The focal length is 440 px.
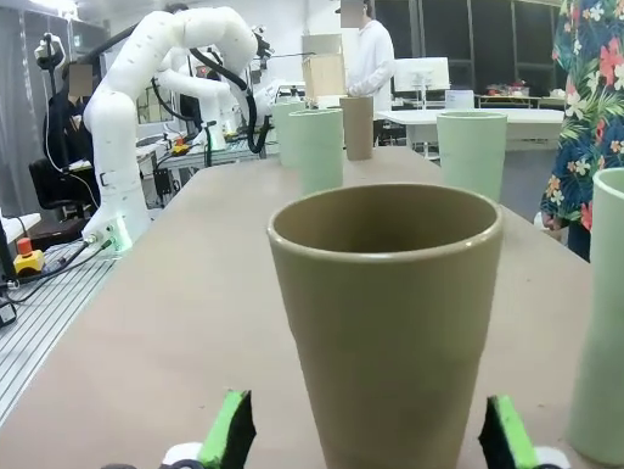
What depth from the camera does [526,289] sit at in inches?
15.90

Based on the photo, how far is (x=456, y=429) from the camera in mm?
165

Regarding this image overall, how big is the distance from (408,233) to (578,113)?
0.673 metres

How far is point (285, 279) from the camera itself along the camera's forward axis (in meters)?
0.149

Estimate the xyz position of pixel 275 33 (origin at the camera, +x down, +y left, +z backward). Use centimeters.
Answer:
(-260.2, 49.7, -525.4)

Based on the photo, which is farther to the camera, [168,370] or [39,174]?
[39,174]

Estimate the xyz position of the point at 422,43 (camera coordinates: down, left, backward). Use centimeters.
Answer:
(-257.1, -143.3, -532.9)

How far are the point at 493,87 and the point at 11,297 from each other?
6.077 m

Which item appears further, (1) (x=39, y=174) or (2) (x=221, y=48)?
(1) (x=39, y=174)

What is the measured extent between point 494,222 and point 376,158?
0.984 m

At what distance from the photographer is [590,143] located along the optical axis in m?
0.648

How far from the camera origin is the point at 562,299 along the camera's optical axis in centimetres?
37.4

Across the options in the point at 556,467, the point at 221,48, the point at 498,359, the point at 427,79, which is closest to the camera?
the point at 556,467

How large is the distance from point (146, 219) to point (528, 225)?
2.948 ft

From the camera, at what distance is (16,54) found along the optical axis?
372.4 cm

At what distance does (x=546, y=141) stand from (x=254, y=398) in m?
2.211

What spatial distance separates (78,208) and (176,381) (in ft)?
10.376

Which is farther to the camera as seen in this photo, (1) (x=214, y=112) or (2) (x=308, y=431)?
(1) (x=214, y=112)

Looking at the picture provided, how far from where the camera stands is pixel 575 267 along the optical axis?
432mm

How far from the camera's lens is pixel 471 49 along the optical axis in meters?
5.340

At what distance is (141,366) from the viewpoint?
13.93 inches

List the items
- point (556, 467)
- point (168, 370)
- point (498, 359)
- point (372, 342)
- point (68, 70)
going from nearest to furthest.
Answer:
point (556, 467)
point (372, 342)
point (498, 359)
point (168, 370)
point (68, 70)

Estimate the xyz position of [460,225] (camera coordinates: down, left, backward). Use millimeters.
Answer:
(-4, -63, -179)
